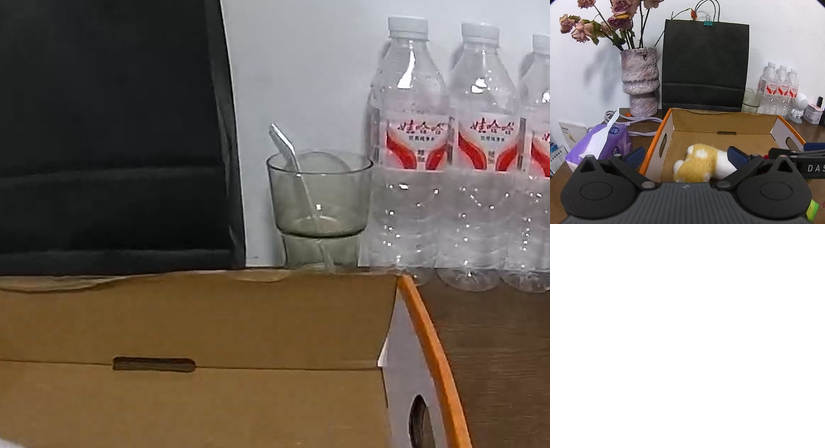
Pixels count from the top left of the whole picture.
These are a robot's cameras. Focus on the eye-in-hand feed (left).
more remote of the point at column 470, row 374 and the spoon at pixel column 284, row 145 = the spoon at pixel column 284, row 145
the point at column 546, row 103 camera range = 39.9 centimeters
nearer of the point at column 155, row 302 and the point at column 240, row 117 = the point at column 155, row 302
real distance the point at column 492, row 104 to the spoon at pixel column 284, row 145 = 18.8 centimeters
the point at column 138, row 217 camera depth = 37.5 centimeters
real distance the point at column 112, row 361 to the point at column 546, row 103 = 40.8 centimeters
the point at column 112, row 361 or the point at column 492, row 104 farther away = the point at column 492, row 104
